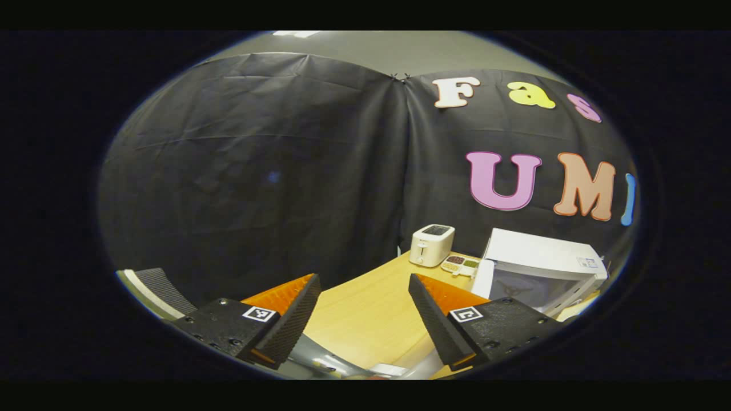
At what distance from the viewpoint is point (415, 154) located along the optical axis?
85.2 centimetres

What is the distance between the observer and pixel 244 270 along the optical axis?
515mm

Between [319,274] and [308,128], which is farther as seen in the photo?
[319,274]

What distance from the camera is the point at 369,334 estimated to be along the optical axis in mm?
327

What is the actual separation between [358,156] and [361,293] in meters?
0.58

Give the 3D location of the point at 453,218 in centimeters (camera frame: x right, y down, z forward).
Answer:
(40.0, 5.1, 76.6)

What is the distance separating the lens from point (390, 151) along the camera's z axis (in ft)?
2.72

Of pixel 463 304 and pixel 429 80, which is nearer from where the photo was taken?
pixel 463 304

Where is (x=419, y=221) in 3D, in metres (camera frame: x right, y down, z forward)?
(0.274, 0.077, 0.901)

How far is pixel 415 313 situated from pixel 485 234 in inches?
19.88

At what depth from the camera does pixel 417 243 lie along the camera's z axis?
65.4 centimetres

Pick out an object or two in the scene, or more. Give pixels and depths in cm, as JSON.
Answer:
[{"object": "boxy white toaster", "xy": [432, 244], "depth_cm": 62.3}]

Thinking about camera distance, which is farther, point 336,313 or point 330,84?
point 330,84

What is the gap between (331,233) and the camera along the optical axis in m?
0.72

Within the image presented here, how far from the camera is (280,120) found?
1.655 feet

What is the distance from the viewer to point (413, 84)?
76.4cm

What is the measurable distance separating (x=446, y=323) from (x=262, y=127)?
2.193 feet

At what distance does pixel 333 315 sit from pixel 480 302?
0.43 metres
